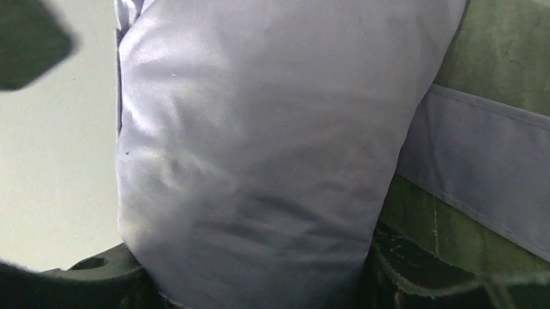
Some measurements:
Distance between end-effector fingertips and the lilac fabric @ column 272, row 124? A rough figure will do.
Close to 8 cm.
